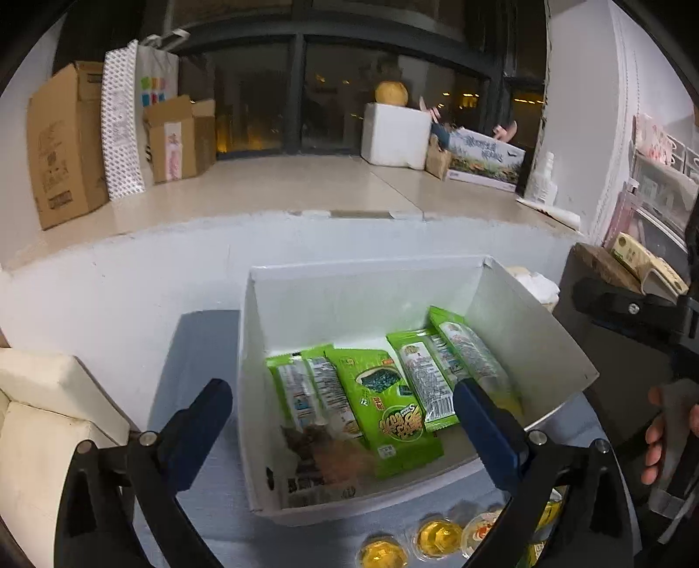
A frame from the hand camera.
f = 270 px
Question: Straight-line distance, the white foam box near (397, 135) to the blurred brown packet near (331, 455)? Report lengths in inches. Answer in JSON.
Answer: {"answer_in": 28.5}

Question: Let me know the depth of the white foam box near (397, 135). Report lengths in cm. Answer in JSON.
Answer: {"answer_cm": 61.2}

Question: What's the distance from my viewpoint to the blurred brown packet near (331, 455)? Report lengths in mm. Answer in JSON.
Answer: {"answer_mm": 206}

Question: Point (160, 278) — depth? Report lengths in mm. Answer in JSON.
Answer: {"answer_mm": 339}

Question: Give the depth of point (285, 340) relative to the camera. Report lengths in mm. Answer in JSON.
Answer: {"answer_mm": 304}

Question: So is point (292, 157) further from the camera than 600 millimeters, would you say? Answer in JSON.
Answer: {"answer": true}

